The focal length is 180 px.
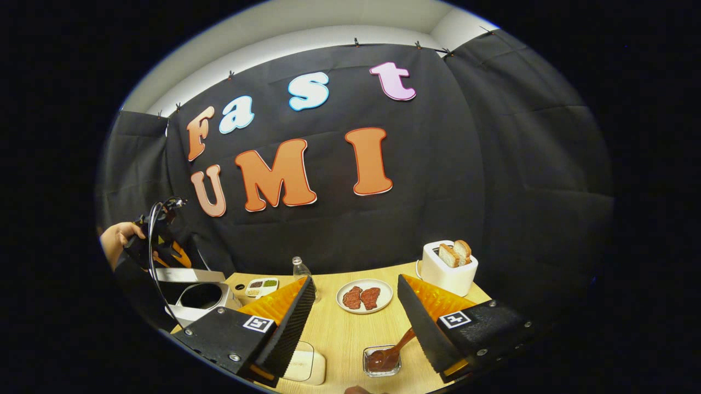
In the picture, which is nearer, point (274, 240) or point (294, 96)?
point (294, 96)

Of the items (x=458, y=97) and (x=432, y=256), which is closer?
(x=432, y=256)

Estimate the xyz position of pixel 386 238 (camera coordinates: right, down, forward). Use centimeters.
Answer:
(15.7, 19.4, 76.0)

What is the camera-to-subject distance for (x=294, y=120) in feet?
2.160

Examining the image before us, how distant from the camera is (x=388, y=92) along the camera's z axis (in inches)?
25.05

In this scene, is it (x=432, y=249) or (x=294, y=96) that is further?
(x=294, y=96)

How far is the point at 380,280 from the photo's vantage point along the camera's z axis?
0.596m

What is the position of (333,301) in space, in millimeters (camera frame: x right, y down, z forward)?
(-67, 418, 545)

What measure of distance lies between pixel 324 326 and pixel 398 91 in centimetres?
107.6

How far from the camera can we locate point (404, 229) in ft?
2.459

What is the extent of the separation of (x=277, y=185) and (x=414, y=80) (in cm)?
86.1

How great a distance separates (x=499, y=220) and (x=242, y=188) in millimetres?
1218

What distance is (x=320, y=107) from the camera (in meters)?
0.650

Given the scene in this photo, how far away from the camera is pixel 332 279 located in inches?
27.92

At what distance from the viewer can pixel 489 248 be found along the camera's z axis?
64.0 cm

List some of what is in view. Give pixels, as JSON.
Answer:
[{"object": "pale wooden worktop", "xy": [345, 334]}, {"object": "brown wooden spoon", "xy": [404, 339]}, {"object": "small clear container", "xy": [382, 362]}]

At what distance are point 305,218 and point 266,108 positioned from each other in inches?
24.36

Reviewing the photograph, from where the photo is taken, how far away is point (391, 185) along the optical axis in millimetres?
714
